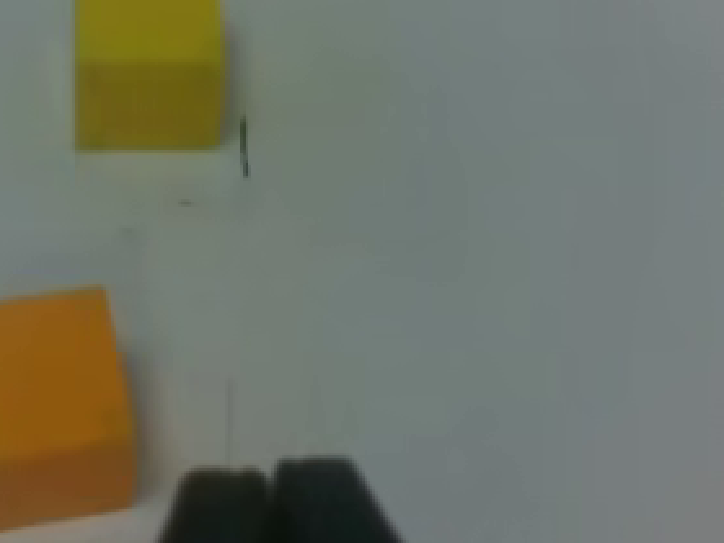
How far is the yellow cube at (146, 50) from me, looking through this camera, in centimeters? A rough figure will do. 42 centimeters
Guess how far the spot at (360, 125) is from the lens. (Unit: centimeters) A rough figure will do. 46 centimeters
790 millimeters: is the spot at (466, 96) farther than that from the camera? nope
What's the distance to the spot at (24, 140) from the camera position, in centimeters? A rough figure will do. 44 centimeters
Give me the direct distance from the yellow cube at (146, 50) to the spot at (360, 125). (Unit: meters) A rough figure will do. 0.08 meters
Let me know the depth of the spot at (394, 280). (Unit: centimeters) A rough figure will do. 43 centimeters
